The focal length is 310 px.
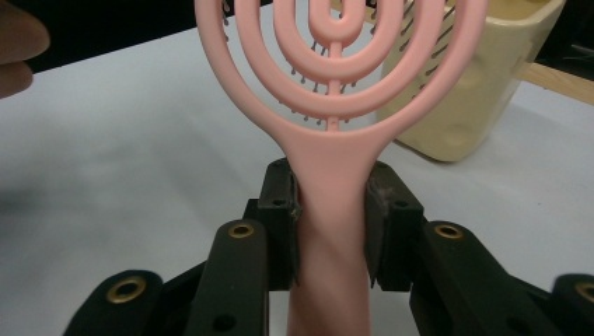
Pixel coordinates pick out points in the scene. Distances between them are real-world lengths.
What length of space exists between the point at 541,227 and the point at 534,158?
0.07 m

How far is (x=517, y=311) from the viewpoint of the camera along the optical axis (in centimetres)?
4.8

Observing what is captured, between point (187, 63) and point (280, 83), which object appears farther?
point (187, 63)

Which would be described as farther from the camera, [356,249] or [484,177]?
[484,177]

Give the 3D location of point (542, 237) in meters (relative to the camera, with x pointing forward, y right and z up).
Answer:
(0.193, 0.158, -0.045)

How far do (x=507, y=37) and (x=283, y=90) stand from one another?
0.16 meters

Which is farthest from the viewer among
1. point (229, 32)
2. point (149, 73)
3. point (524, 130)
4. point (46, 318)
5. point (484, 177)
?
point (229, 32)

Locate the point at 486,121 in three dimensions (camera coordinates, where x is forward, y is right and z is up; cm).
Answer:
(20.6, 13.0, 3.2)

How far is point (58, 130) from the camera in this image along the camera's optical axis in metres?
0.29

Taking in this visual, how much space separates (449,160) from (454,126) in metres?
0.03

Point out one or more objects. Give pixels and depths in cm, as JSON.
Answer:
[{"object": "brush handle", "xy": [329, 174], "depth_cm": 7.2}]

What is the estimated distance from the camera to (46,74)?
14.28 inches

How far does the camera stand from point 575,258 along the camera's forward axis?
0.601ft

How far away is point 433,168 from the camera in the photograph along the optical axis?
0.24 metres

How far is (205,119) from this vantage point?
0.952 feet

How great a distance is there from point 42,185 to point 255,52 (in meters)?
0.26

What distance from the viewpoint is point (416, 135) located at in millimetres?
233

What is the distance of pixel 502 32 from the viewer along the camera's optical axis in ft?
0.53
